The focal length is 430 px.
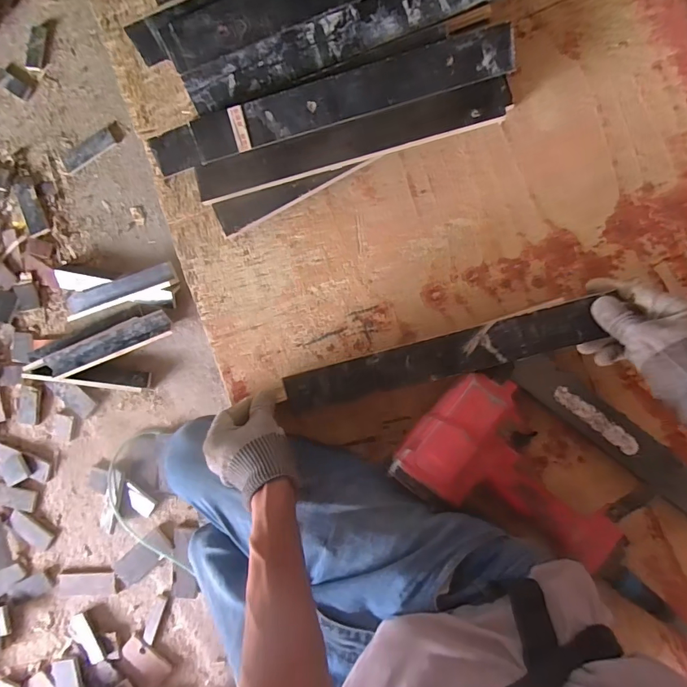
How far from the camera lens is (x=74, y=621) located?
1.376 meters

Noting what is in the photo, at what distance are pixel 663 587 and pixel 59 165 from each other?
176.8 centimetres

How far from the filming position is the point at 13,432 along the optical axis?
55.67 inches

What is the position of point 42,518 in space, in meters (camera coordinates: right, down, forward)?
(-0.984, 0.573, 1.406)

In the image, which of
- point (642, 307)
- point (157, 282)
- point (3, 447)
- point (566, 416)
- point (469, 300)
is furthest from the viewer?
point (3, 447)

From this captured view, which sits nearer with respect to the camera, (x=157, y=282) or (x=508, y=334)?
(x=508, y=334)

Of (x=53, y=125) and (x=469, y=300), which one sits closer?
(x=469, y=300)

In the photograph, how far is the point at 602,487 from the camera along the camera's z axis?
20.23 inches

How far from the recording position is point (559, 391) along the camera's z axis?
1.582ft

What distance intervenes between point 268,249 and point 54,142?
125.9 centimetres

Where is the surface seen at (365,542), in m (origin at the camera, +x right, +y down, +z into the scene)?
(0.023, 0.206, 0.447)

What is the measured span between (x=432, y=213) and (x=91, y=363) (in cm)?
118.8

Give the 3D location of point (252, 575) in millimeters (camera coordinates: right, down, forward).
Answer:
(-80, 206, 382)

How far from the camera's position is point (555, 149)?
20.43 inches

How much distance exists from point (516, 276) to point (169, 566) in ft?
4.364

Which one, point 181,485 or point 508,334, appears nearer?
point 508,334

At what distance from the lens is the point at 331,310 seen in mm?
562

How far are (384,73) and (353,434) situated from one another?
429 mm

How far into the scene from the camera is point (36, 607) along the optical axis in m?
1.396

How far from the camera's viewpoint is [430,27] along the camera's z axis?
1.575 ft

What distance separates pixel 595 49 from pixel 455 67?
0.604 ft

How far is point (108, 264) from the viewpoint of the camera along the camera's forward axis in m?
1.343

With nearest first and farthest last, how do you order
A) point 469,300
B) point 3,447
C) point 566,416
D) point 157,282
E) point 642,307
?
point 642,307, point 566,416, point 469,300, point 157,282, point 3,447
